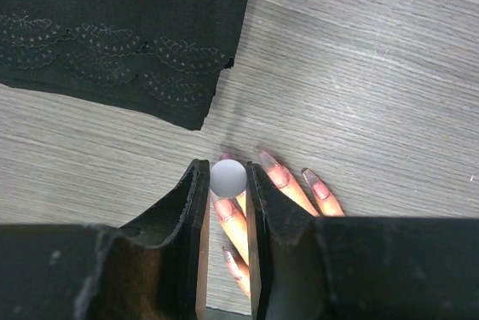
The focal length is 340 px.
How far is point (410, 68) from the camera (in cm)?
16.6
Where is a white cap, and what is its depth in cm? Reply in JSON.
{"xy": [227, 174], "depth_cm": 15.2}
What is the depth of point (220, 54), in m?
0.146
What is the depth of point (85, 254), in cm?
3.3
